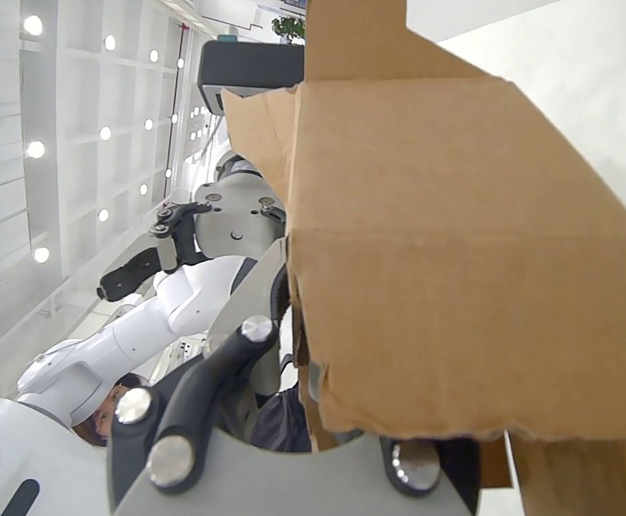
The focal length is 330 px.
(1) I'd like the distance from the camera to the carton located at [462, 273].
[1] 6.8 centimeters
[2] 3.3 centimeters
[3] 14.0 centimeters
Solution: 1
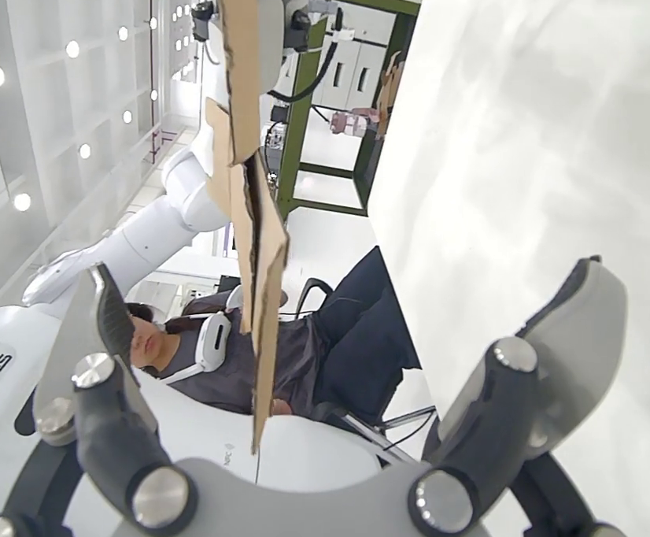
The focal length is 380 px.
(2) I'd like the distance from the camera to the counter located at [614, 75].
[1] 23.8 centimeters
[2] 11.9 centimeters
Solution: 1
